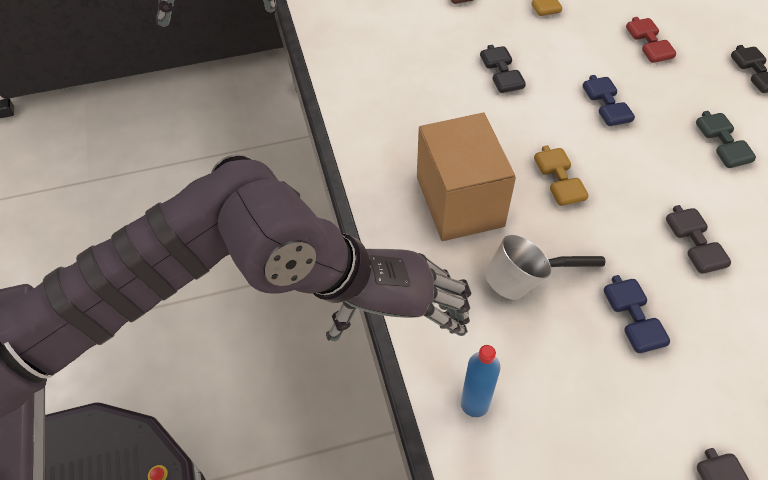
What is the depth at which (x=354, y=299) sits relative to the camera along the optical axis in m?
0.67

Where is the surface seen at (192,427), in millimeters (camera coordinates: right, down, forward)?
(-554, 542, 2046)

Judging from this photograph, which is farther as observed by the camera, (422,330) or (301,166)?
(301,166)

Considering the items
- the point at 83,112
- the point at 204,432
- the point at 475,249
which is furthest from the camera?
the point at 83,112

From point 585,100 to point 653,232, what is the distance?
1.303 ft

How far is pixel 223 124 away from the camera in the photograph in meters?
2.74

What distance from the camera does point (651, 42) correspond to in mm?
1783

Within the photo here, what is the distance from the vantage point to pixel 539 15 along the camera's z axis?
1866 millimetres

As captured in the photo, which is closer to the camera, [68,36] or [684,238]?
[684,238]

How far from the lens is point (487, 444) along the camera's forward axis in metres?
1.22

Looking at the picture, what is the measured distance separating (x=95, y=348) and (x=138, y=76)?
1.24m

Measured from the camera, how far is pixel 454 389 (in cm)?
127.5

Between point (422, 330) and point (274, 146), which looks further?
point (274, 146)

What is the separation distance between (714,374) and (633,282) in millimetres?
217

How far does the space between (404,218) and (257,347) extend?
902 mm

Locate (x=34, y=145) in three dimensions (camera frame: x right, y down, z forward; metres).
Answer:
(-1.329, -0.359, 2.690)

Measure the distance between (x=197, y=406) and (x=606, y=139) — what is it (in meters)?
1.36

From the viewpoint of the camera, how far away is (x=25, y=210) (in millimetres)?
2511

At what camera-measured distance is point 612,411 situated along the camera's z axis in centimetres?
124.8

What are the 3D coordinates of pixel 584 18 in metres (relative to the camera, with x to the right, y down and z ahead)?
(0.529, -0.585, 1.869)

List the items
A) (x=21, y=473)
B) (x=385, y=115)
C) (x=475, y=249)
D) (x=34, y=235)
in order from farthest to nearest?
(x=34, y=235) > (x=385, y=115) > (x=475, y=249) > (x=21, y=473)

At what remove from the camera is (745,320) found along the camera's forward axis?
4.423 feet

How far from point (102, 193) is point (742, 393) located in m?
2.14
